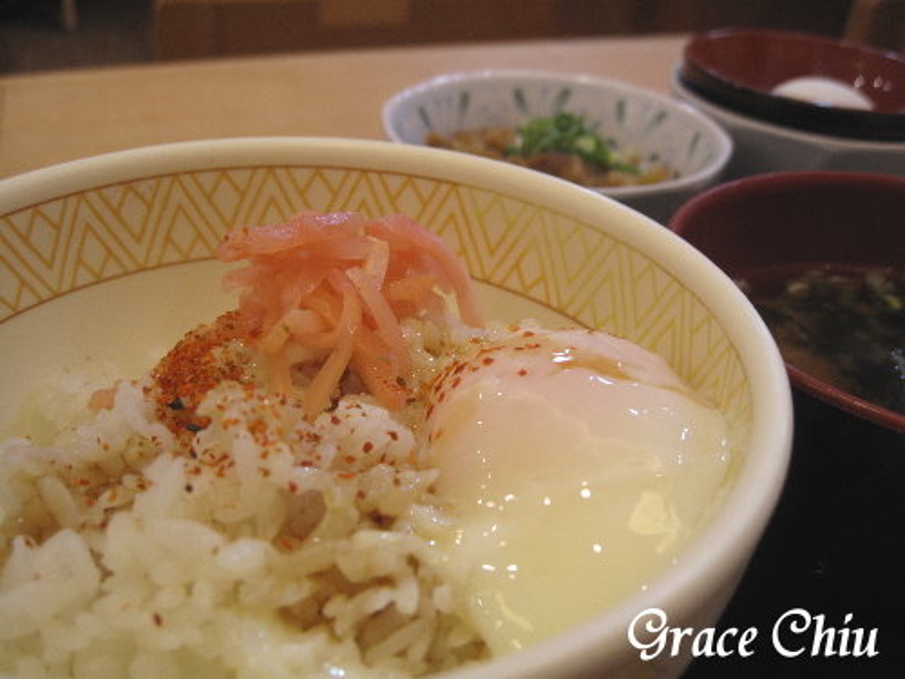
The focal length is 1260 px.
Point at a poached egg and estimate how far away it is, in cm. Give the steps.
Location: (565, 477)
Opposite edges: (489, 643), (630, 343)
Size in the image = sqrt((630 - 489)^2 + (643 - 343)^2) = 331 px
Actual size: about 5.3 cm
Depth = focal length * actual size / size in the image = 1260 * 5.3 / 331 = 20.2 cm
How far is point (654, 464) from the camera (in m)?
0.201
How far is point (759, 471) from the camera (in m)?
0.185
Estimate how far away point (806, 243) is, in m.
0.283
